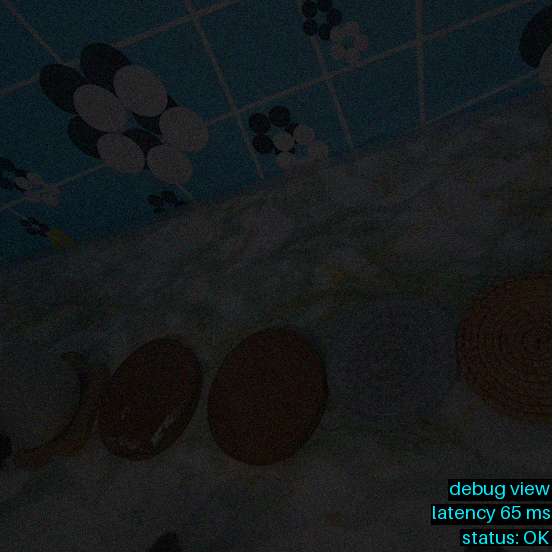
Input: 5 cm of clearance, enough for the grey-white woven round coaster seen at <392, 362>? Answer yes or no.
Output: no
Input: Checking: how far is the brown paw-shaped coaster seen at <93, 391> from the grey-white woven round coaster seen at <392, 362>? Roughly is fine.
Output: roughly 31 cm
